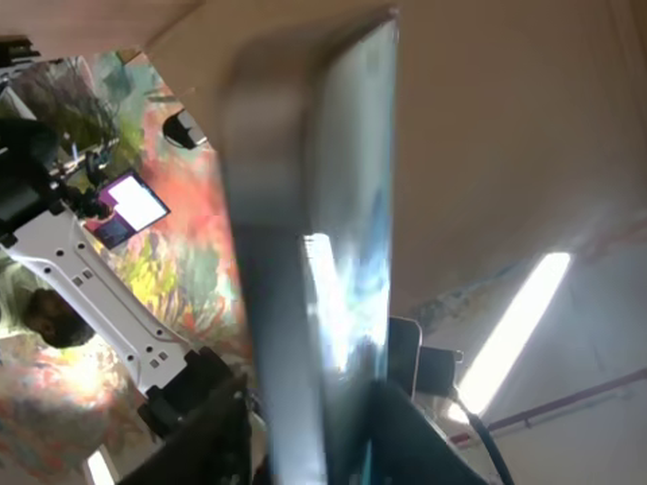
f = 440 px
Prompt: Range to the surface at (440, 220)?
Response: 949 millimetres.

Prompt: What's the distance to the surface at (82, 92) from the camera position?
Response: 2165 millimetres.

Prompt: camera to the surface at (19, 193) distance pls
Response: 378 millimetres.

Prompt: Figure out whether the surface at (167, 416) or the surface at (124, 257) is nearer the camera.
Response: The surface at (167, 416).

